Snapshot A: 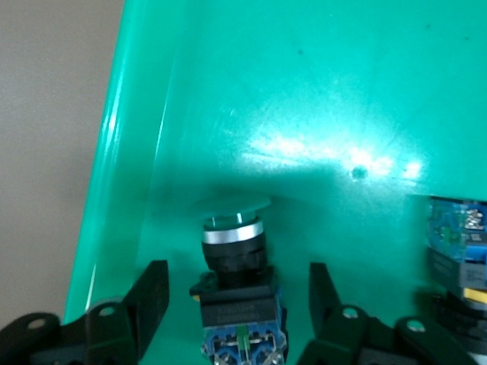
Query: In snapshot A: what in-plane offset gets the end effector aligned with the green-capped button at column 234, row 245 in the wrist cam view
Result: 0.1 inches left and 0.9 inches up to line up with the green-capped button at column 234, row 245.
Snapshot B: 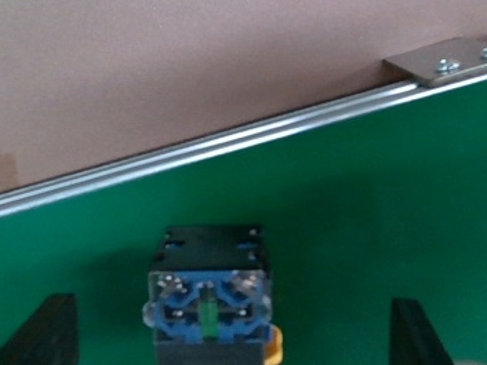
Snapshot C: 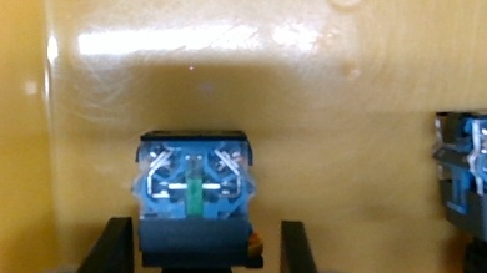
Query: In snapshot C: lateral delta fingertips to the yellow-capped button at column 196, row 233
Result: It's 0.1 inches left.
